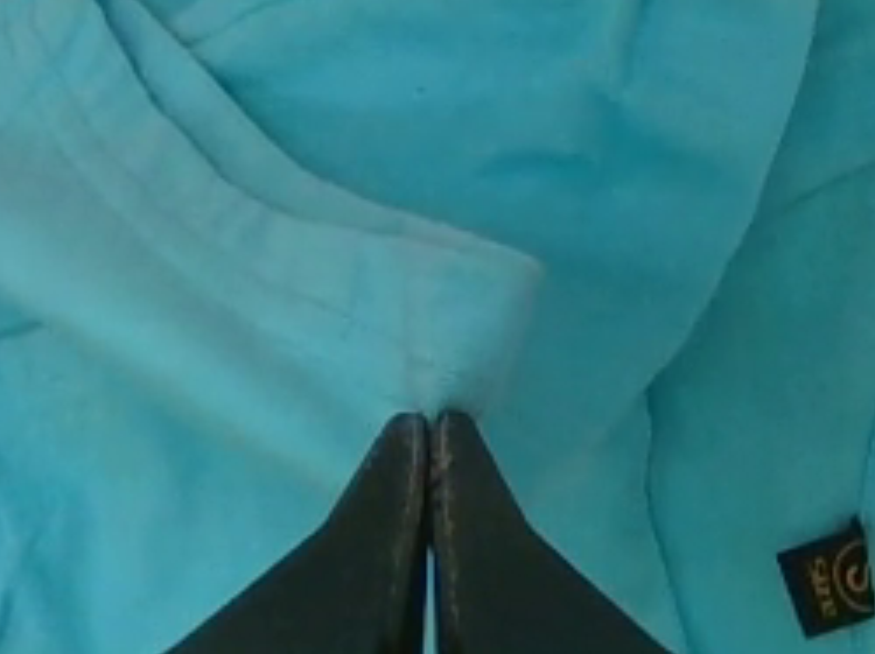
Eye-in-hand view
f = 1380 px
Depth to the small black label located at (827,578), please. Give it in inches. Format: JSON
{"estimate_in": 9.7}

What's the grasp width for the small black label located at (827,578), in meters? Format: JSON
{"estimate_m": 0.015}

